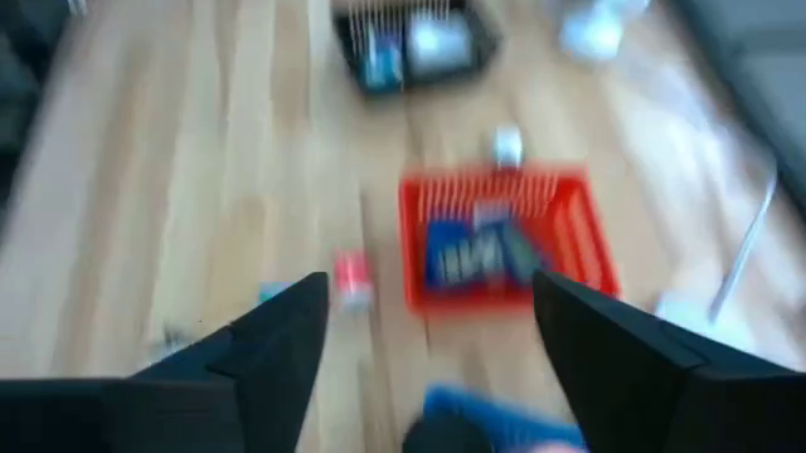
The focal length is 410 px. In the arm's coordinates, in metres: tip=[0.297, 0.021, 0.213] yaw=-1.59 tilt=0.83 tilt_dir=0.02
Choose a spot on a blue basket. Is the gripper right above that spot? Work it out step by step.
Blue basket: at (516, 429)
Spot straight below the gripper: (425, 383)
Error right in the image ≈ 0.063 m
Error up in the image ≈ -0.033 m
Image right, in the arm's axes = (cos(yaw), sin(yaw)) = (cos(-1.59), sin(-1.59)) = (-0.019, -1.000)
Image up, in the arm's axes = (-sin(yaw), cos(yaw)) = (1.000, -0.019)
Move = error right × image right + error up × image up = 0.063 × (-0.019, -1.000) + (-0.033) × (1.000, -0.019) = (-0.034, -0.062) m
New position = tip + move = (0.297, 0.021) + (-0.034, -0.062) = (0.263, -0.041) m
Length of the move = √((-0.034)² + (-0.062)²) = 0.071 m
Lined up (within 0.02 m)? 0.071 ≥ 0.02, so no
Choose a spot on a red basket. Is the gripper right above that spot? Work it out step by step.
Red basket: at (547, 193)
Spot straight below the gripper: (425, 383)
Error right in the image ≈ 0.105 m
Error up in the image ≈ 0.148 m
Image right, in the arm's axes = (cos(yaw), sin(yaw)) = (cos(-1.59), sin(-1.59)) = (-0.019, -1.000)
Image up, in the arm's axes = (-sin(yaw), cos(yaw)) = (1.000, -0.019)
Move = error right × image right + error up × image up = 0.105 × (-0.019, -1.000) + 0.148 × (1.000, -0.019) = (0.146, -0.108) m
New position = tip + move = (0.297, 0.021) + (0.146, -0.108) = (0.443, -0.087) m
Length of the move = √(0.146² + (-0.108)²) = 0.182 m
Lined up (within 0.02 m)? 0.182 ≥ 0.02, so no
